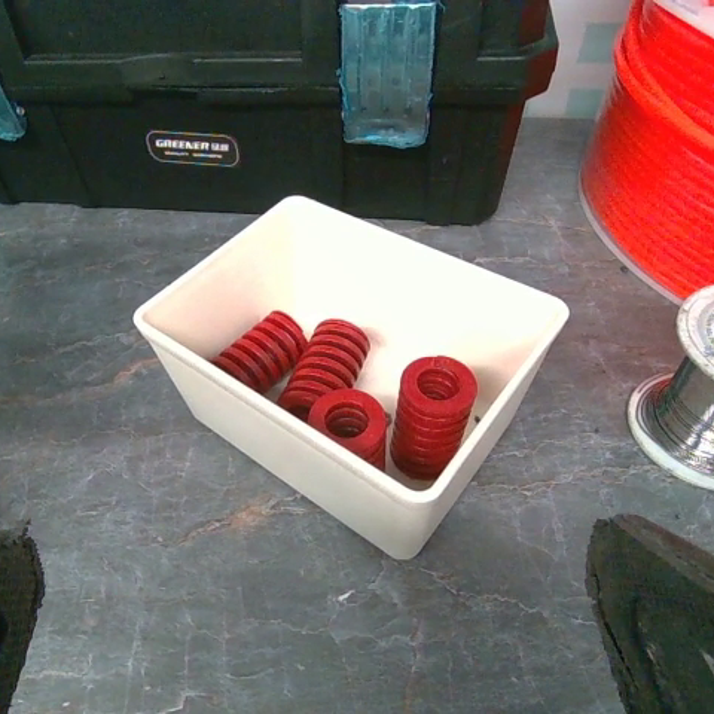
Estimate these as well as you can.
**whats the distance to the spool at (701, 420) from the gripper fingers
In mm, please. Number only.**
225

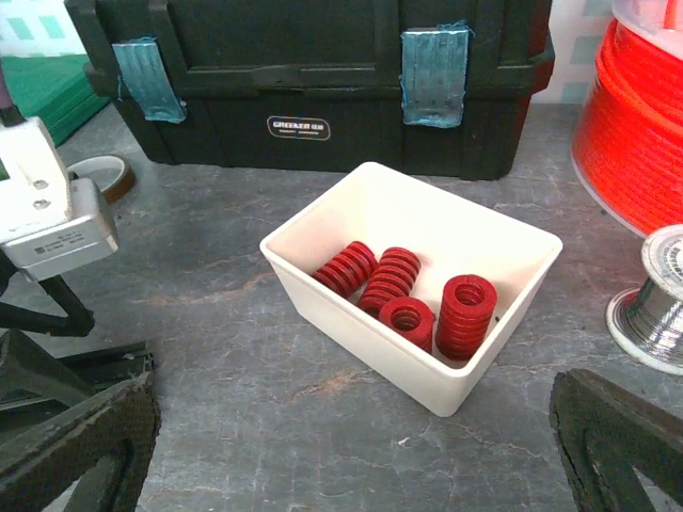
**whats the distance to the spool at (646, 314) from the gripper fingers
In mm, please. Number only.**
239

